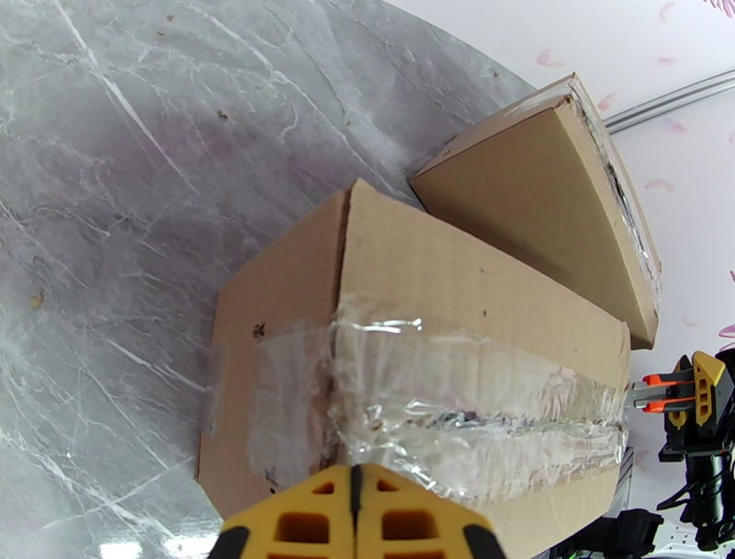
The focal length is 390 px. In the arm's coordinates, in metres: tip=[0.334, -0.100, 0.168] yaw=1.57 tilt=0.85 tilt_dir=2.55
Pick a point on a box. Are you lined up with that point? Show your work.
Box: at (534, 181)
Where the gripper would land, going straight down: (220, 406)
Offset right in the image ≈ 0.183 m
Offset up in the image ≈ 0.158 m
Image right, in the arm's axes = (cos(yaw), sin(yaw)) = (cos(1.57), sin(1.57)) = (0.001, 1.000)
Image up, in the arm's axes = (-sin(yaw), cos(yaw)) = (-1.000, 0.001)
Move = offset right * image right + offset up * image up = 0.183 * (0.001, 1.000) + 0.158 * (-1.000, 0.001) = (-0.158, 0.183) m
Goal = tip + move = (0.334, -0.100) + (-0.158, 0.183) = (0.176, 0.083) m
Length of the move = sqrt((-0.158)^2 + 0.183^2) = 0.242 m
Lined up (within 0.02 m)? 0.242 >= 0.02, so no
